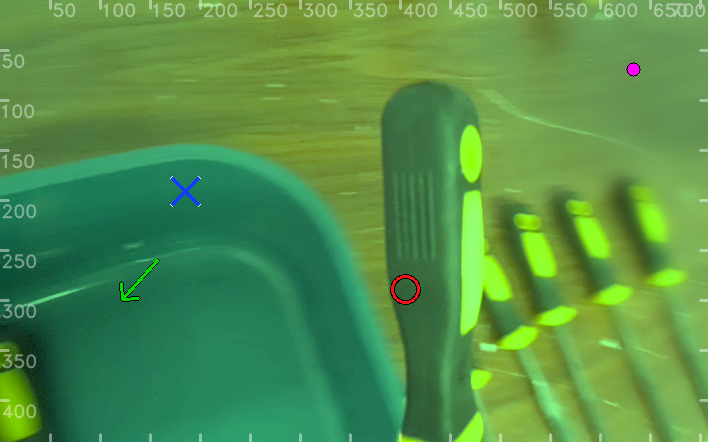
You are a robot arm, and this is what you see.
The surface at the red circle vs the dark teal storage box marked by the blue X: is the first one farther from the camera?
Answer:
Nope.
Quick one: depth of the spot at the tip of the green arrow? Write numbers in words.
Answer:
Two hundred fifteen millimetres.
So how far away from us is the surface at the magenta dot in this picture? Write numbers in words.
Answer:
Three hundred twenty-two millimetres.
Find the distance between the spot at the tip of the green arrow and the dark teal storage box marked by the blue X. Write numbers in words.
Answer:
Fifty-five millimetres.
